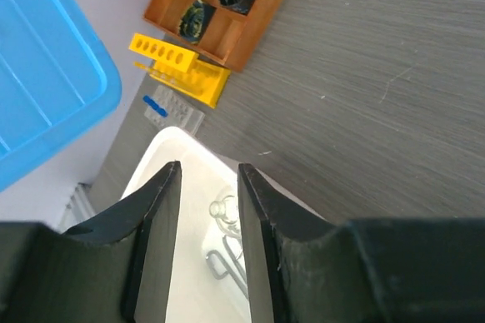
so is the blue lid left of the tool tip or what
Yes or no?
yes
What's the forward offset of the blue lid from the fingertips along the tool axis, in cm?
12.0
